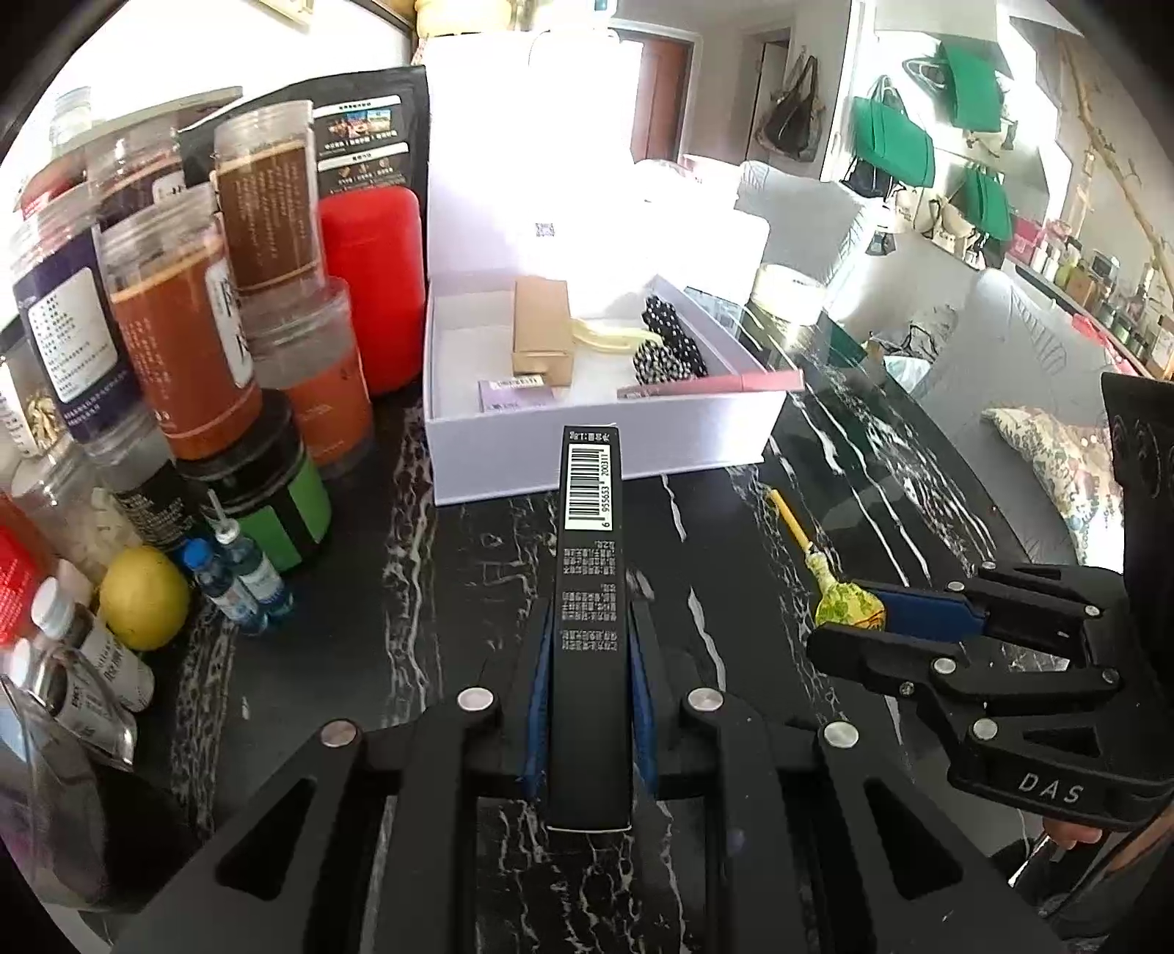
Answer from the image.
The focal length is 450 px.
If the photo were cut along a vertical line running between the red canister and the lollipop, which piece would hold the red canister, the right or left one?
left
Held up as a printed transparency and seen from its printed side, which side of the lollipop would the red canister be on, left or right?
left
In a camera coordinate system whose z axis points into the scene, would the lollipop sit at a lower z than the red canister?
yes
